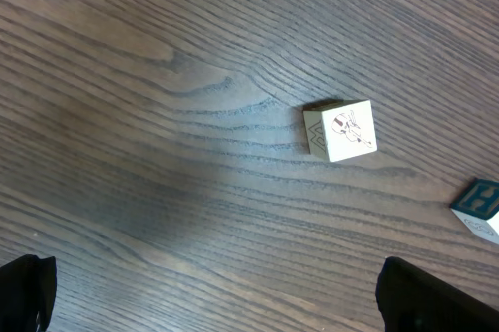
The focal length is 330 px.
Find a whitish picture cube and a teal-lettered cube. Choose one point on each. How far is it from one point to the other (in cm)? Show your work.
Whitish picture cube: at (339, 123), depth ≈ 18.8 cm
Teal-lettered cube: at (488, 205), depth ≈ 21.6 cm
Gap across the image ≈ 12.4 cm
Depth gap = 21.6 - 18.8 = 2.8 cm
Straight-line distance = sqrt(gap across the image^2 + depth gap^2) = sqrt(12.4^2 + 2.8^2) = 12.7 cm
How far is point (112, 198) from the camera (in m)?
0.21
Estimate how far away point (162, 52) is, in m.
0.20
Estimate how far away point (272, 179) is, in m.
0.22
